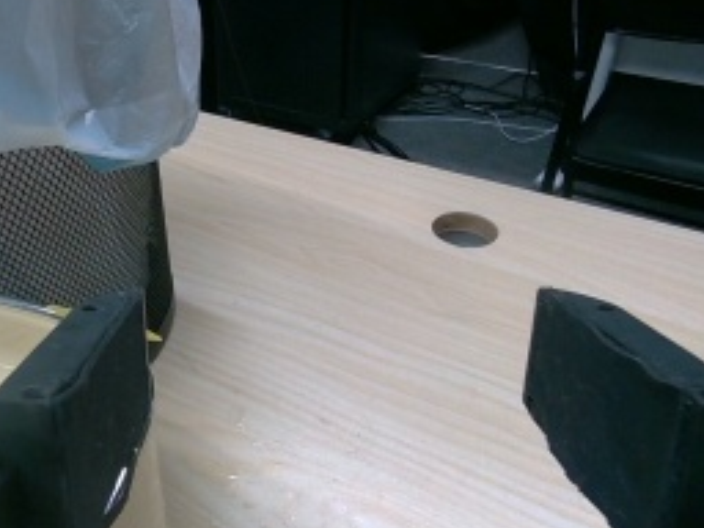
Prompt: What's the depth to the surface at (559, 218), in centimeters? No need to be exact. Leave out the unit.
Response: 50

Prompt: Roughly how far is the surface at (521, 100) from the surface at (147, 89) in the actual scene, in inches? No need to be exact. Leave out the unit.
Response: 88

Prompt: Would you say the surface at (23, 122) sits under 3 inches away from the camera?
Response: Nope

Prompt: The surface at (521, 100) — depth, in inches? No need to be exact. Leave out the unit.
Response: 91

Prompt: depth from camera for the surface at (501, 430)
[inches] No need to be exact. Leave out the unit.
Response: 13

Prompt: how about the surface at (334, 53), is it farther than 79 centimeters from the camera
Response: Yep

